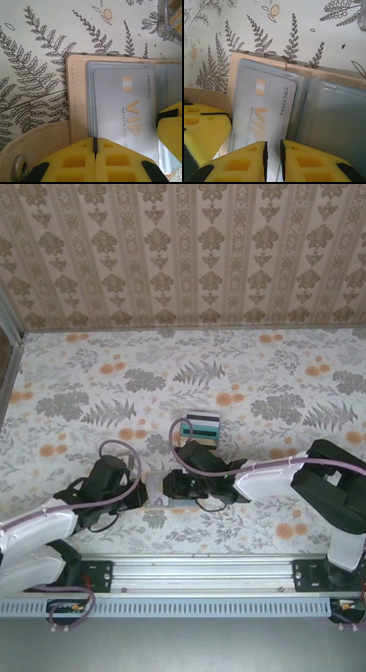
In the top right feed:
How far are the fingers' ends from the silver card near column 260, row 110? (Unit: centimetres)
Approximately 2.7 cm.
